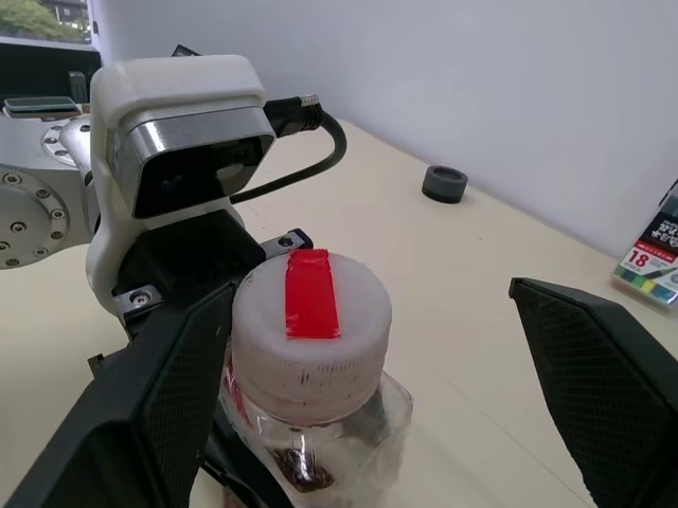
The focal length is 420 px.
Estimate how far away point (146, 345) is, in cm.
6.8
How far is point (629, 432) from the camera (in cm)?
6.4
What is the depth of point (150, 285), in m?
0.147
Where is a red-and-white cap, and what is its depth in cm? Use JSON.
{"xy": [309, 328], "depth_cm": 10.0}
